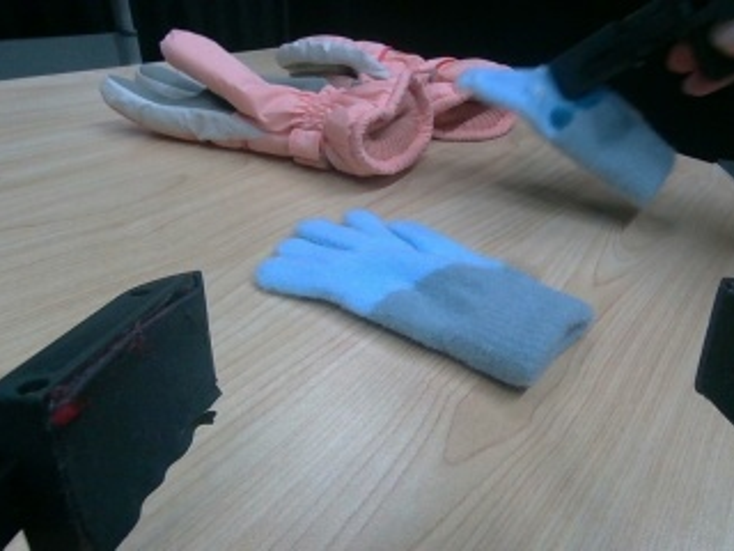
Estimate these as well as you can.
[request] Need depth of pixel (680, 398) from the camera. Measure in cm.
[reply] Roughly 17.2 cm.
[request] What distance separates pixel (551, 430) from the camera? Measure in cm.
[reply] Roughly 15.9 cm.
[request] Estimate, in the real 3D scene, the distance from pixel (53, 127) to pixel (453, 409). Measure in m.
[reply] Roughly 0.335 m.
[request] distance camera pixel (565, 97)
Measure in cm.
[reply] Roughly 26.0 cm.
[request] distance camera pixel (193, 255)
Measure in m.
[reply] Roughly 0.233 m.
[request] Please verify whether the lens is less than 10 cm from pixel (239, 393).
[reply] Nope.
